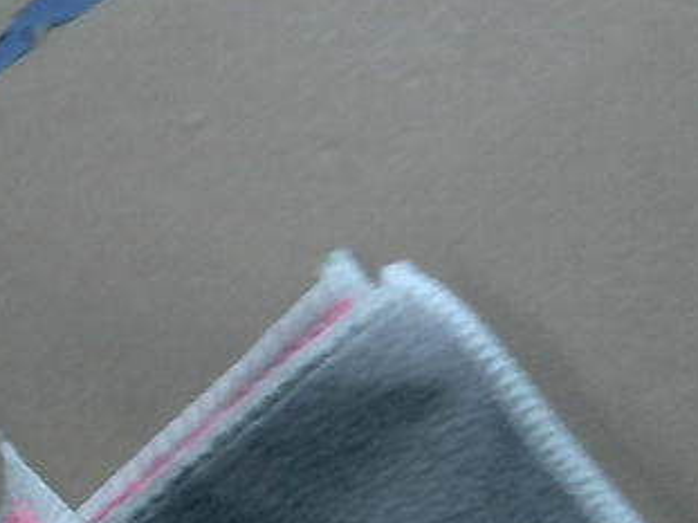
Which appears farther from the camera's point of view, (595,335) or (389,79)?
(389,79)

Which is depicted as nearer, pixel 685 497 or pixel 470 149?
pixel 685 497

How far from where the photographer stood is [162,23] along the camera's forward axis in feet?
0.740

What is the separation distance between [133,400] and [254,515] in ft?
0.115

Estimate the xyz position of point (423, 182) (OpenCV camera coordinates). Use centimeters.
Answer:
(1.4, -1.5, 20.5)

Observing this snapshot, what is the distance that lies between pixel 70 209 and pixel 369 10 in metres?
0.073

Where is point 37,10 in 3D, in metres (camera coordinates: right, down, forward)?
(-0.069, -0.055, 0.232)

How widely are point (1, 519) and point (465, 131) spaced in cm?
11.7

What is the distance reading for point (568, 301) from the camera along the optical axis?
194 millimetres

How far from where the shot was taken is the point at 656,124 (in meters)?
0.201

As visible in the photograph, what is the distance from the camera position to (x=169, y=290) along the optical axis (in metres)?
0.208

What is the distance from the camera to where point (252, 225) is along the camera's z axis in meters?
0.209

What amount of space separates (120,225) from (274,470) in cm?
6.2

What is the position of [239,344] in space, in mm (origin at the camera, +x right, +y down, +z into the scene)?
(-21, 16, 202)

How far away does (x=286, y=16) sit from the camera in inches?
8.69

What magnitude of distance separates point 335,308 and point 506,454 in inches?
1.64

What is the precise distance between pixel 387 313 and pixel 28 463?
0.078 meters

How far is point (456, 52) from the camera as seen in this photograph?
212 mm

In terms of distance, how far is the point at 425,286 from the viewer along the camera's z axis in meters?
0.197

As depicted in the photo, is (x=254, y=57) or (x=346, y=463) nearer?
(x=346, y=463)

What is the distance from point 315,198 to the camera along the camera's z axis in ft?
0.683
